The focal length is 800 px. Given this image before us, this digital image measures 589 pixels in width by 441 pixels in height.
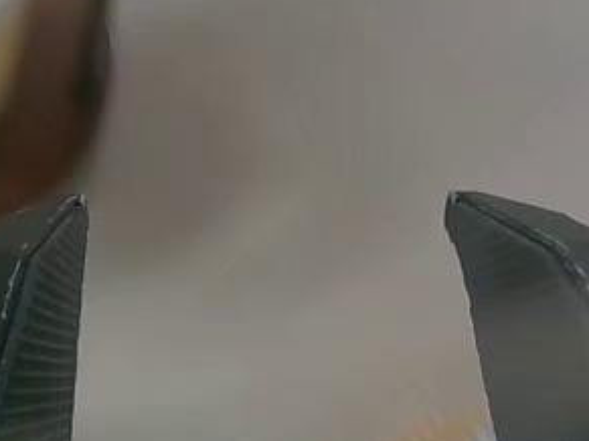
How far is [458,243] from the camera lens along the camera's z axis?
102 mm

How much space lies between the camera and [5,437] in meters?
0.063

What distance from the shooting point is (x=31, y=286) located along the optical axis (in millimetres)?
72

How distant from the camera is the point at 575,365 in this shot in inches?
3.00

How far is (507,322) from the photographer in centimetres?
9.0

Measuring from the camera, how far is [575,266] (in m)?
0.078

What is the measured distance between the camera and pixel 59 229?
0.273ft

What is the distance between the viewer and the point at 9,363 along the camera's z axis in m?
0.065

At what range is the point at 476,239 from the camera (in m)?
0.098
